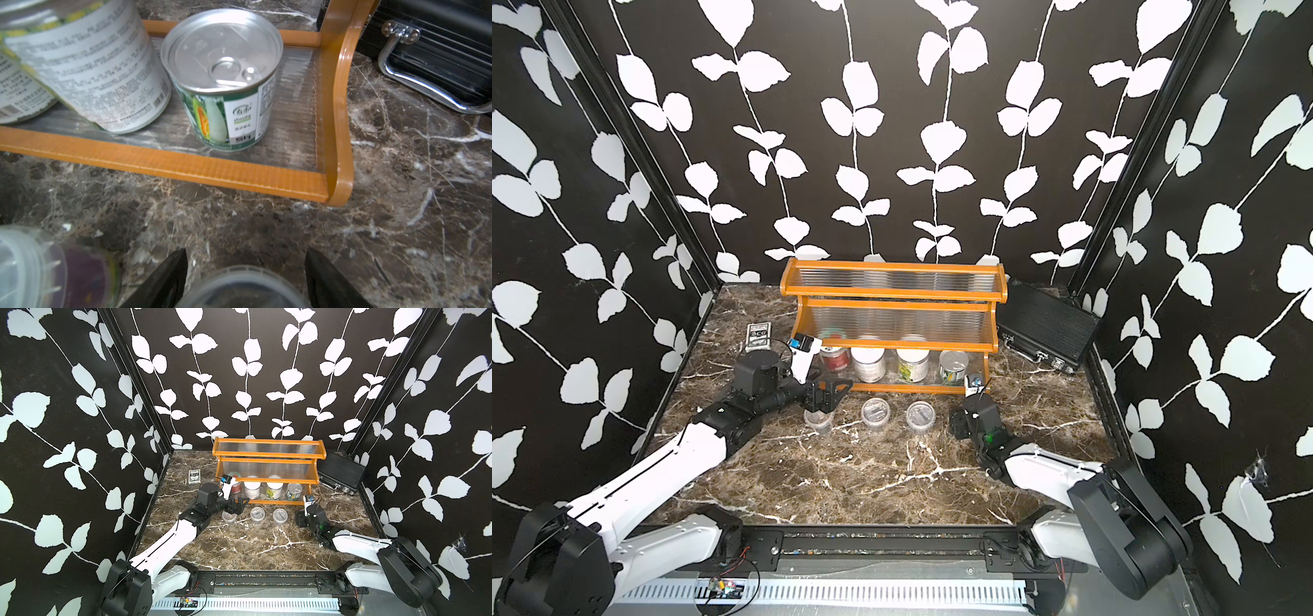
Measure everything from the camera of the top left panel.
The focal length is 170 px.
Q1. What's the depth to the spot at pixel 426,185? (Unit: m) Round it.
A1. 0.15m

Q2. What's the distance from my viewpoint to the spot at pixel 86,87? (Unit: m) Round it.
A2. 0.11m

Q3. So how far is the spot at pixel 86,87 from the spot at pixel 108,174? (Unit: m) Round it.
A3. 0.08m

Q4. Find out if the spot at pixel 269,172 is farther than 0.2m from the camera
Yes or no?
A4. No

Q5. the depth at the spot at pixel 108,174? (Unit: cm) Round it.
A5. 16cm

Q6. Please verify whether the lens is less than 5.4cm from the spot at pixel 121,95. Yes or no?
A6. No

